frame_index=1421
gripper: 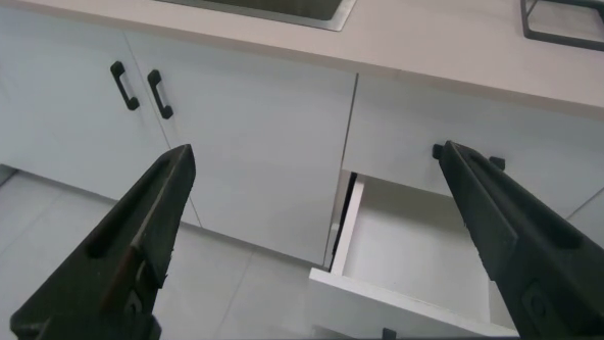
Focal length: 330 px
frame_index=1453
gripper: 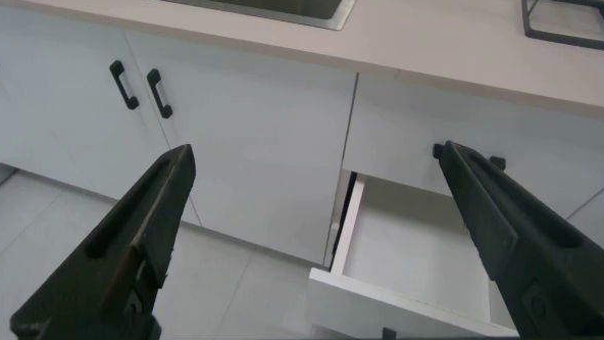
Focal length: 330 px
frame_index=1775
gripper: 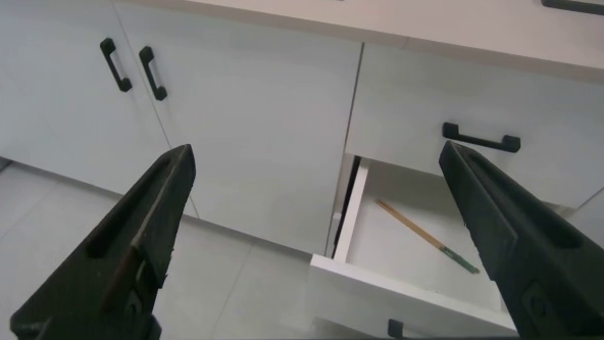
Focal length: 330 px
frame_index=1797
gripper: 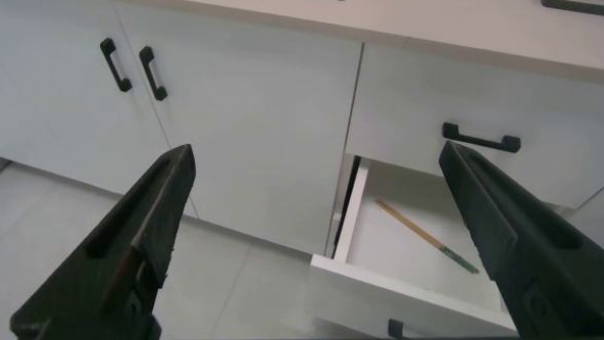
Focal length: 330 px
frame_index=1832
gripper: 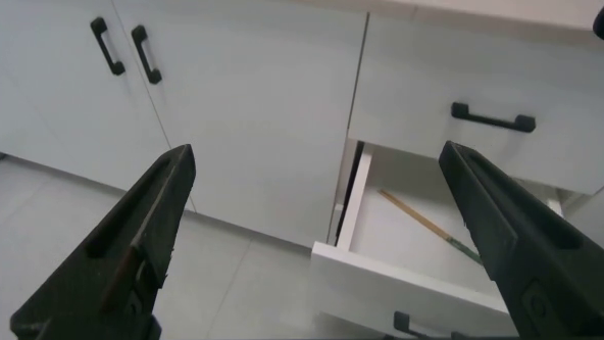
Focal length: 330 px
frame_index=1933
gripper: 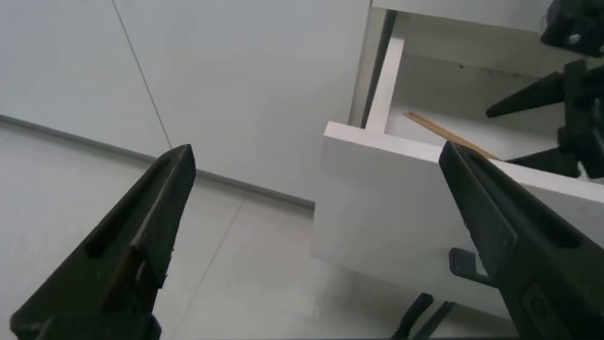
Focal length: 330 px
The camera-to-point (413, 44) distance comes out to 61 cm.
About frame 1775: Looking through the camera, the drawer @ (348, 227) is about 57 cm away.
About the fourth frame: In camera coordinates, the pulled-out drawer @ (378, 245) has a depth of 66 cm.
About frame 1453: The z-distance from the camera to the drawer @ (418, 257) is 70 cm.
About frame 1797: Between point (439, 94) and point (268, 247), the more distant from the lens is point (268, 247).
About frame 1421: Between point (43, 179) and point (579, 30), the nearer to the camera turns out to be point (579, 30).
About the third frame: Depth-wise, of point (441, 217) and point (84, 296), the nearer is point (84, 296).
